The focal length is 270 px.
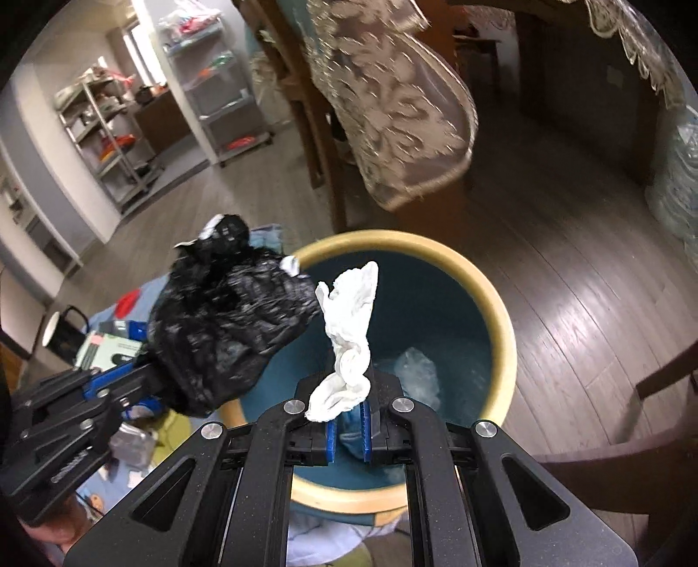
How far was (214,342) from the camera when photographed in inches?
5.39

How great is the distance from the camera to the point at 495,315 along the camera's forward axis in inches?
7.60

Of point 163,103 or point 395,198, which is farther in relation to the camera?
point 163,103

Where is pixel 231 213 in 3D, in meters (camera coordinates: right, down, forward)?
(-0.454, -0.289, 0.933)

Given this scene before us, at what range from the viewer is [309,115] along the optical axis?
1.421 feet

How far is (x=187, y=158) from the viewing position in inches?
72.55

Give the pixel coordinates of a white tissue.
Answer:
[349, 344]

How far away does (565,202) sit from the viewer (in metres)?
0.576

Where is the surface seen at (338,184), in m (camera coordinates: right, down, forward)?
(-0.025, -0.228, 0.560)

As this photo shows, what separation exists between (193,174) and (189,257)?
1.798 metres

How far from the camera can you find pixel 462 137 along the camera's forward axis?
162mm

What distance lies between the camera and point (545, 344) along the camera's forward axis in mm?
399

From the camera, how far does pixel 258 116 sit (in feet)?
4.105

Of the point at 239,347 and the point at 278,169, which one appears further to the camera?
the point at 278,169

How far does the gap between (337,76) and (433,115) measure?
0.295 ft

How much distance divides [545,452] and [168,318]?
20.44 inches

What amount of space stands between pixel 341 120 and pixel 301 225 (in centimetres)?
55.6

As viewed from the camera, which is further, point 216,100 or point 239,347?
point 216,100

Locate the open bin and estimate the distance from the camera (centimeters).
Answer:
(497, 314), 19.2 centimeters
